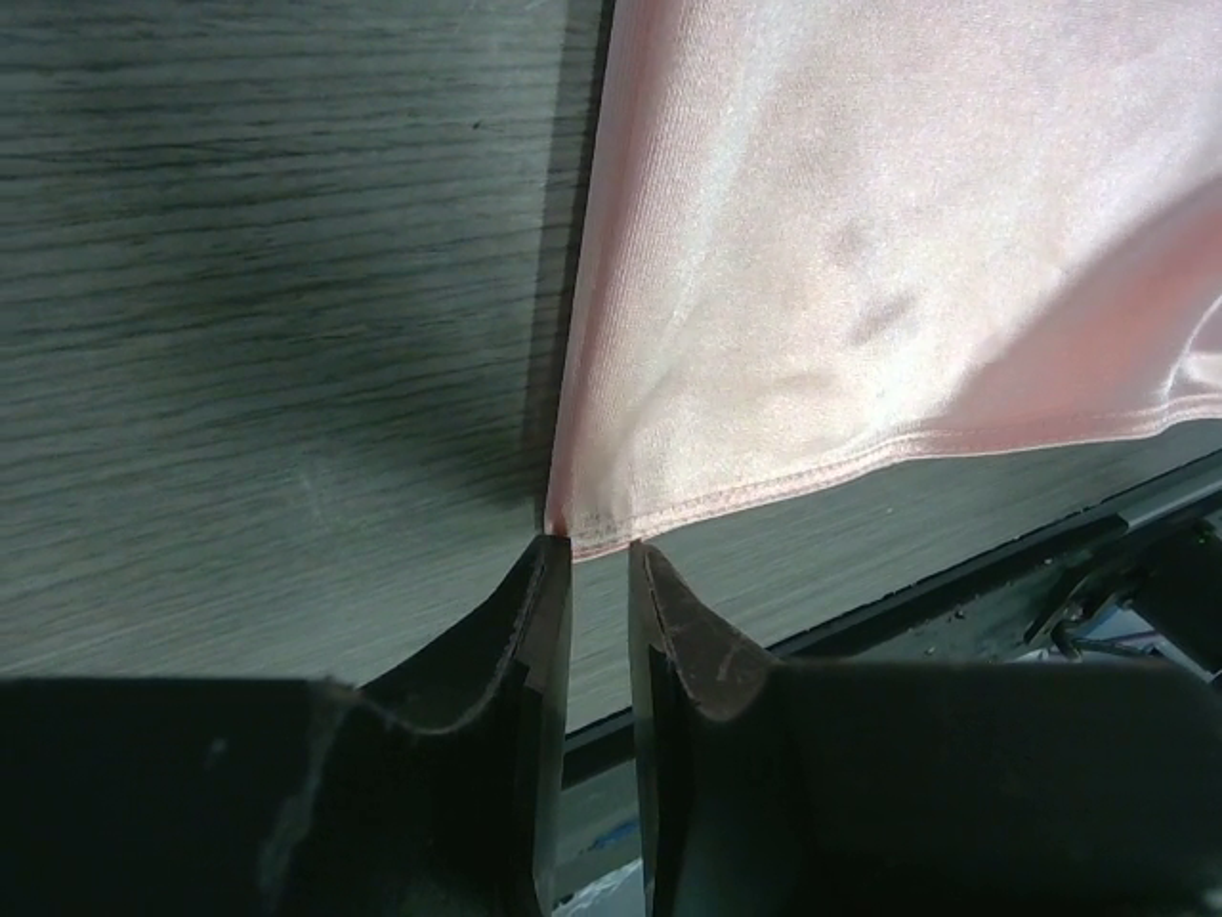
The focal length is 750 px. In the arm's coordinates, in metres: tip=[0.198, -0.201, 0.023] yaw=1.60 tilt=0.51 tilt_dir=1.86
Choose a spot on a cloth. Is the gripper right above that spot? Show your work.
Cloth: at (892, 230)
Going straight down, the gripper lands at: (570, 517)
Gap right in the picture ~ 0.072 m
Gap up in the picture ~ 0.048 m
Picture right, in the arm's axes = (cos(yaw), sin(yaw)) = (cos(1.60), sin(1.60)) = (-0.029, 1.000)
Picture up, in the arm's axes = (-sin(yaw), cos(yaw)) = (-1.000, -0.029)
Move = gap right * picture right + gap up * picture up = 0.072 * (-0.029, 1.000) + 0.048 * (-1.000, -0.029) = (-0.050, 0.071) m
Goal = tip + move = (0.198, -0.201) + (-0.050, 0.071) = (0.148, -0.130) m
Length of the move = sqrt((-0.050)**2 + 0.071**2) = 0.087 m
Lined up (within 0.02 m)? 0.087 >= 0.02, so no
